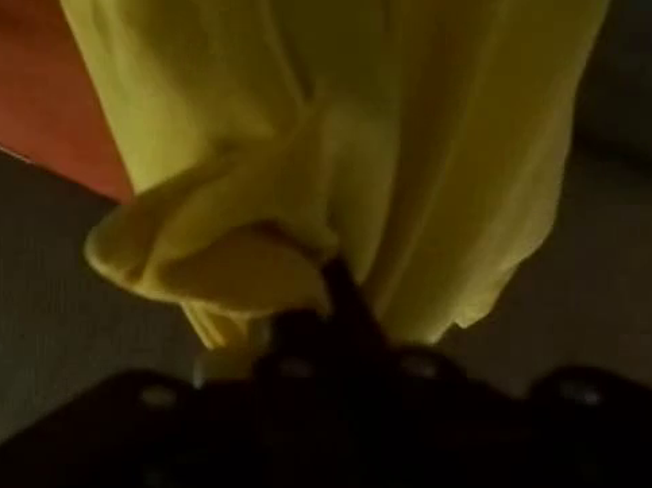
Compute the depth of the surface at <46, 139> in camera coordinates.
approx. 598 millimetres

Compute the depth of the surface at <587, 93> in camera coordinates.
approx. 939 millimetres

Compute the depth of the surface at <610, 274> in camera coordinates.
approx. 886 millimetres

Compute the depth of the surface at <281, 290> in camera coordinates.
approx. 157 millimetres

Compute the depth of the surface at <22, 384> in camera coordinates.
approx. 647 millimetres

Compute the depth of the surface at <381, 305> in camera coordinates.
approx. 174 millimetres

